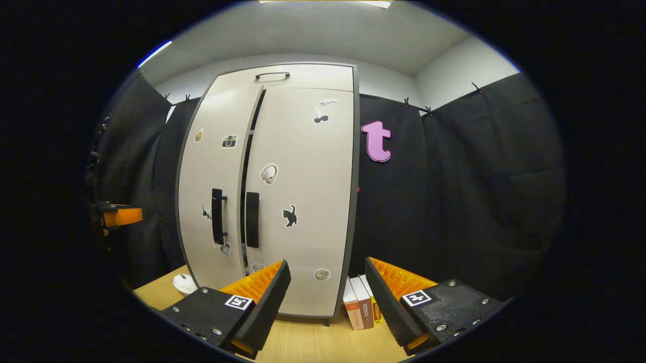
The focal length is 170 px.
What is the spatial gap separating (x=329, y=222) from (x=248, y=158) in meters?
0.275

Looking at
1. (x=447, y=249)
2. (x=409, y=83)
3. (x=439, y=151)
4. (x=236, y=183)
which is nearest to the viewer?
(x=236, y=183)

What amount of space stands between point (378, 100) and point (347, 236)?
1.110 meters

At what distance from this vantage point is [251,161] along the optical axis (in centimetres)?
37.3

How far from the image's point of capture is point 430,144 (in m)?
0.958

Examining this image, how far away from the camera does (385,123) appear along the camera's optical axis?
0.958 m

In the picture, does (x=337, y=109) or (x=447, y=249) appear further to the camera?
(x=447, y=249)

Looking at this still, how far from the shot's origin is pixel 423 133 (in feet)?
3.285

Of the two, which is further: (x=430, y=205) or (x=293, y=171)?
(x=430, y=205)

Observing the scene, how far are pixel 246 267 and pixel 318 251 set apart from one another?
215 mm

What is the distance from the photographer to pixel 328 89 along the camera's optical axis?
1.401 feet

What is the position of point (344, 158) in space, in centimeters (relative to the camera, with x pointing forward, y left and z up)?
(39.9, -5.2, 7.7)

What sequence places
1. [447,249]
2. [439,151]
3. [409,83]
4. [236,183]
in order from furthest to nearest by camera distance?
[409,83] → [439,151] → [447,249] → [236,183]

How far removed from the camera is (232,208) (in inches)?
13.01

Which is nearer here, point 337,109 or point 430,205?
point 337,109

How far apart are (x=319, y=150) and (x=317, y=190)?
0.371 feet

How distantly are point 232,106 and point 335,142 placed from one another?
347 mm

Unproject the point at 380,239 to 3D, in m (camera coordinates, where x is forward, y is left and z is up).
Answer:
(0.902, -0.347, -0.378)

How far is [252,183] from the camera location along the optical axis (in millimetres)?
368

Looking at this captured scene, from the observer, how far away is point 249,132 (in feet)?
1.220

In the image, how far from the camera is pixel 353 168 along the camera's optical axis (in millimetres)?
400

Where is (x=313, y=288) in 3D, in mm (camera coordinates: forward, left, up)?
(366, 31, -328)

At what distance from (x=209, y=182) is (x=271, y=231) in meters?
0.223
